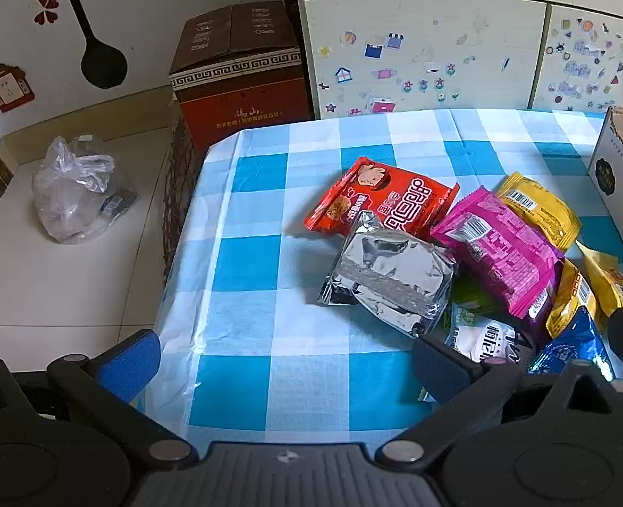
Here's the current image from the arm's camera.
**Question:** Where along the depth axis is the spot at pixel (182, 179), counting from the camera? Tell me briefly.
**Answer:** Approximately 0.788 metres.

**Question:** How far does the camera sit from the spot at pixel (418, 98)? Tell me briefly.
**Answer:** Roughly 0.413 metres.

**Question:** The spot at pixel (216, 36) and the spot at pixel (108, 295): which of them is farther from the lens? Answer in a sentence.
**Answer:** The spot at pixel (108, 295) is more distant.

**Question:** Under 0.48 metres from the camera, the spot at pixel (154, 254)? Answer yes or no.
**Answer:** No

**Question:** The spot at pixel (551, 184) is how far from the camera? Tell me briefly.
**Answer:** 0.341 metres.

**Question:** Give me the range from the camera to the spot at pixel (193, 327). Tell me briefly.
**Answer:** Somewhere near 0.298 metres.

